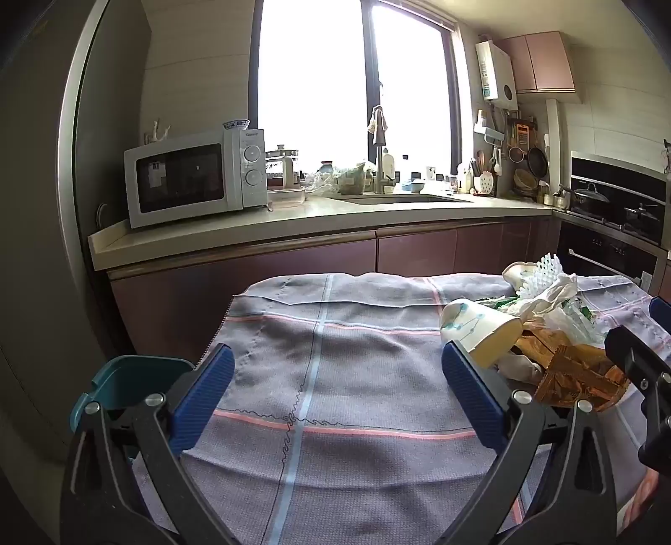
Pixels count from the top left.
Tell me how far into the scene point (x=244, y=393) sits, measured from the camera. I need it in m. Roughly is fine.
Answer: Approximately 0.21 m.
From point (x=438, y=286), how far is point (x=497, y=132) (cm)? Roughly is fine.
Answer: About 177 cm.
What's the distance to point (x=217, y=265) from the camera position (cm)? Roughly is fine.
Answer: Around 55 cm.
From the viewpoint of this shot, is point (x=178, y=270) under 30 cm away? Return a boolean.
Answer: false
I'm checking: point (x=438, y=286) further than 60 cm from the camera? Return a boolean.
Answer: false
